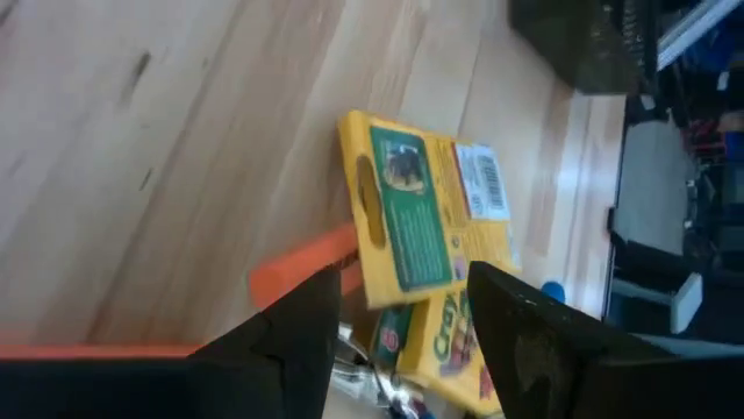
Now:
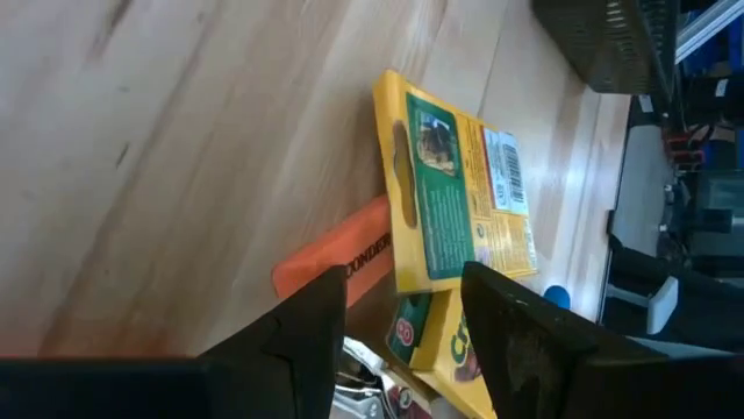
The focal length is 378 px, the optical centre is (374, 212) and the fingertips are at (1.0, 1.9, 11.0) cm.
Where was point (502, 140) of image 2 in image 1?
[477, 152]
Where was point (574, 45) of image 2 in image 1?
[557, 53]
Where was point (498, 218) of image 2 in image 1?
[474, 227]
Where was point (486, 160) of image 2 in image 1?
[459, 174]
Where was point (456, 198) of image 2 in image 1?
[427, 214]
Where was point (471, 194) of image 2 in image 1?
[444, 209]
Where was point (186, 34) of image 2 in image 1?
[194, 78]
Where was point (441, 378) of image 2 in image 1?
[427, 376]
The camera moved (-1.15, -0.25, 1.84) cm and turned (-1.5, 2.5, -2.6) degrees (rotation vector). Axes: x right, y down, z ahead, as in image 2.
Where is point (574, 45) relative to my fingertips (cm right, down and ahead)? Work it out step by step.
In image 1: (557, 53)
Lens distortion: small
Corrected for the turn = (557, 53) rotated by (1.5, -2.5, 2.6) degrees = (546, 53)
Parallax in x = 546 - 574 = -28 px
Pixels from centre = 546 - 374 = 172 px
Depth = (focal length · move right - pixels from centre · move ahead) / parallax = (378 · (-1.15) - 172 · 1.84) / (-28) = (-434.7 - 316.48) / (-28) = -751.18 / (-28) = 26.8 cm
Right of the camera ≈ 14.4 cm
Down from the camera ≈ -12.0 cm
Offset = (right, down, depth) - fingertips = (14.4, -12.0, 26.8) - (1.0, 1.9, 11.0) = (13.4, -13.9, 15.8) cm
Is that point where the fingertips would close? no
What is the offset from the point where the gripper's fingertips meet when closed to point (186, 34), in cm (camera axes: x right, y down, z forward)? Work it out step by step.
In image 1: (194, 78)
Lens distortion: small
Corrected for the turn = (194, 78) rotated by (1.5, -2.5, 2.6) degrees = (178, 55)
Parallax in y = 55 - 34 = 21 px
Pixels from centre = 55 - 212 = -157 px
Depth = (focal length · move down - pixels from centre · move ahead) / parallax = (378 · (-0.25) - (-157) · 1.84) / 21 = (-94.5 - (-288.88)) / 21 = 194.38 / 21 = 9.3 cm
Right of the camera = (x - centre x) · depth / focal length = (186 - 374) · 9.3 / 378 = -4.6 cm
Down from the camera = (y - centre y) · depth / focal length = (34 - 212) · 9.3 / 378 = -4.4 cm
Offset = (right, down, depth) - fingertips = (-4.6, -4.4, 9.3) - (1.0, 1.9, 11.0) = (-5.6, -6.3, -1.7) cm
Is that point where the fingertips would close? no
